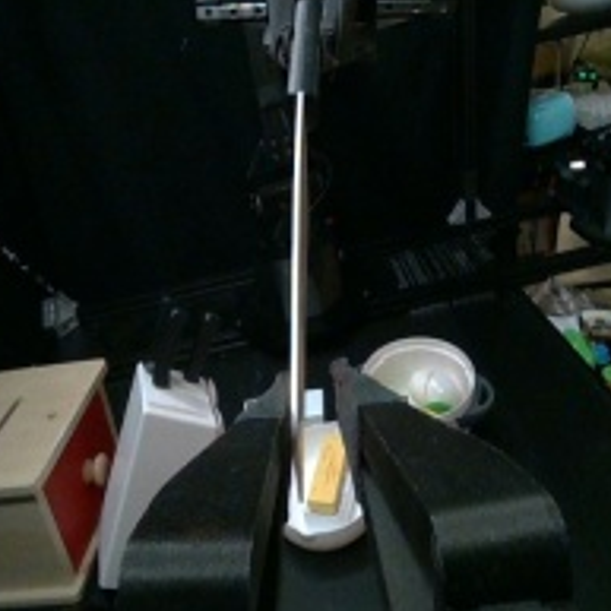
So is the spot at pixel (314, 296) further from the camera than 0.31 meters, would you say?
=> yes
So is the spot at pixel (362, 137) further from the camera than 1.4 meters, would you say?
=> no
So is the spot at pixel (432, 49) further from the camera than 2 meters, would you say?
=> no
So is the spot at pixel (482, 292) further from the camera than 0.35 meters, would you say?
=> yes
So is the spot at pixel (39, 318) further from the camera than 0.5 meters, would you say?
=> yes
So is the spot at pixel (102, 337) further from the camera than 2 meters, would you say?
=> no
